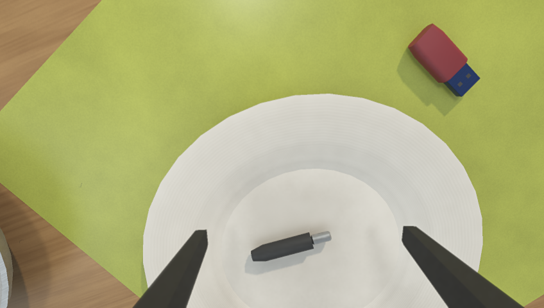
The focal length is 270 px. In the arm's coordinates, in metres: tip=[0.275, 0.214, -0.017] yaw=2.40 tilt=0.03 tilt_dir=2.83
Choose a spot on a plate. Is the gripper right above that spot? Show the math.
Plate: at (314, 190)
Spot straight below the gripper: (291, 182)
Error right in the picture ≈ 0.013 m
Error up in the picture ≈ -0.005 m
Picture right, in the arm's axes = (cos(yaw), sin(yaw)) = (cos(2.40), sin(2.40)) = (-0.737, 0.675)
Picture up, in the arm's axes = (-sin(yaw), cos(yaw)) = (-0.675, -0.737)
Move = error right × picture right + error up × picture up = 0.013 × (-0.737, 0.675) + (-0.005) × (-0.675, -0.737) = (-0.006, 0.012) m
New position = tip + move = (0.275, 0.214) + (-0.006, 0.012) = (0.269, 0.226) m
Distance to move = √((-0.006)² + 0.012²) = 0.013 m
Lined up (within 0.02 m)? 0.013 < 0.02, so yes
